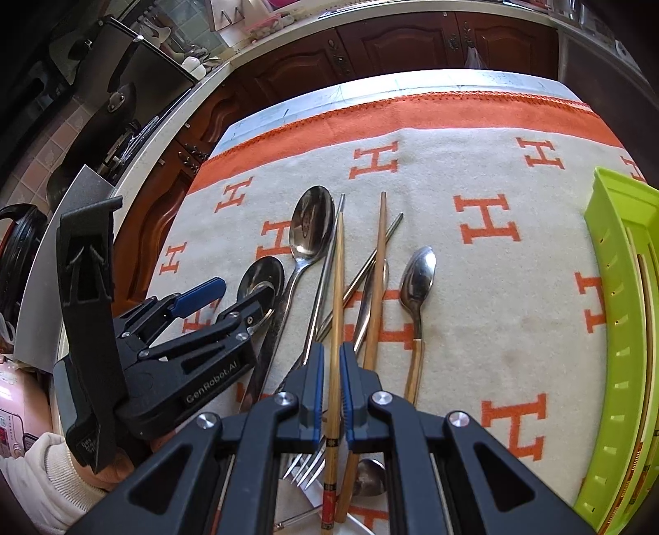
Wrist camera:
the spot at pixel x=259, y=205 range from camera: 25 centimeters
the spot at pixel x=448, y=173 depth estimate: 18 centimeters
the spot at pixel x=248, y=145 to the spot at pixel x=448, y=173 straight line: 29 centimeters
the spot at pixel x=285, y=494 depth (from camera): 13 centimeters
